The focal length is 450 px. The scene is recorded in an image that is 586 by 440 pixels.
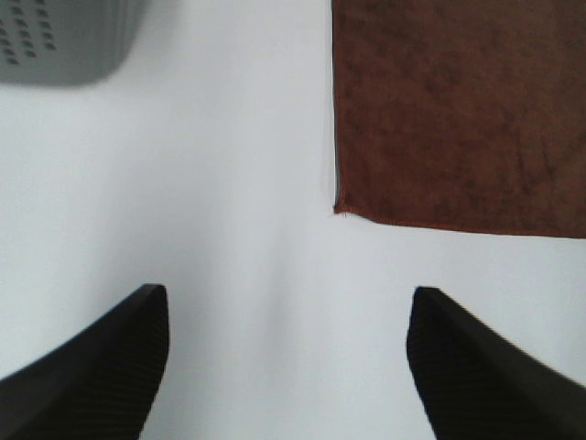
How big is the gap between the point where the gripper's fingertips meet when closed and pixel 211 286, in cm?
17.8

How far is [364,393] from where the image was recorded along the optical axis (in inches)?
12.06

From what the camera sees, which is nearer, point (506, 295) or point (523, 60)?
point (506, 295)

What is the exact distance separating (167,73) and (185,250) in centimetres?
12.8

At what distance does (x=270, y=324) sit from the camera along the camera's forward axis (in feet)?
0.971

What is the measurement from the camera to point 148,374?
105 millimetres

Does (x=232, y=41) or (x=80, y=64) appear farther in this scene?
(x=232, y=41)

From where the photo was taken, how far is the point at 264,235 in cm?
31.2

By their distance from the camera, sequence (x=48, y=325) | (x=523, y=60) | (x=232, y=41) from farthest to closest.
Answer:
1. (x=523, y=60)
2. (x=232, y=41)
3. (x=48, y=325)

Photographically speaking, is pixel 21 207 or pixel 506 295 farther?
pixel 506 295

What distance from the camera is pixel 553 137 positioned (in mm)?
443

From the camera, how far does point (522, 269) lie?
1.264 feet

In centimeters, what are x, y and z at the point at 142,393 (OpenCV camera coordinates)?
(-3.3, 4.3, 10.2)

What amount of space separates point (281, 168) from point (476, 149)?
0.187 metres

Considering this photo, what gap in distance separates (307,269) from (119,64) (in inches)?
7.42

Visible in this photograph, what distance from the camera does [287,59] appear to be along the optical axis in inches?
14.27

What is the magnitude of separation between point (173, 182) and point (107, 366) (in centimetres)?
22.5

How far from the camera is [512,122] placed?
0.429 meters

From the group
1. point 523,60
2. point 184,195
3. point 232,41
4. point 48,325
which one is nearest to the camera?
point 48,325

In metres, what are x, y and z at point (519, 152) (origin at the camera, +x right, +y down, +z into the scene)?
(0.211, -0.044, 0.422)

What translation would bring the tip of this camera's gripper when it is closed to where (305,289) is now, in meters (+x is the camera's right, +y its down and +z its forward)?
(0.010, 0.030, 0.191)

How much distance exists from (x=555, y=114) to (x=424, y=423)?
0.326m

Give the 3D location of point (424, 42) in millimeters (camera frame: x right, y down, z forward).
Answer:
(123, -145, 420)

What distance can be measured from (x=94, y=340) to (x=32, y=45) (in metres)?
0.209

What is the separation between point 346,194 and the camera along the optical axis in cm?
34.0

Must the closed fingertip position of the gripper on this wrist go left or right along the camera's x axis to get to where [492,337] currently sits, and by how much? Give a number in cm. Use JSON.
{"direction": "right", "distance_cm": 4.1}

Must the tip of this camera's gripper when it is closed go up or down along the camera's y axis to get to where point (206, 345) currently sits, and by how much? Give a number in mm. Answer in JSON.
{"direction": "down", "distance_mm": 57}
